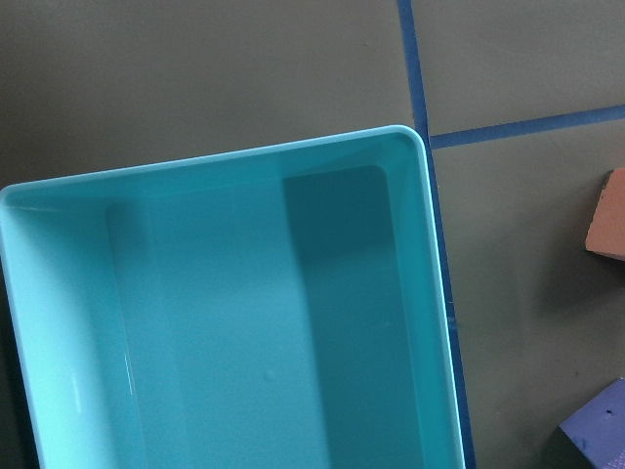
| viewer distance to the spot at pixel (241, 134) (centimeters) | 34.6 |
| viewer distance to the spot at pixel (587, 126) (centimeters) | 33.1 |
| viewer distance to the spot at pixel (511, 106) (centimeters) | 33.4 |
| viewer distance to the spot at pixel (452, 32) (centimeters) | 33.2 |
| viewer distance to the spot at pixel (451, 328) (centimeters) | 34.7 |
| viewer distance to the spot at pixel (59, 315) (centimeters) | 30.2 |
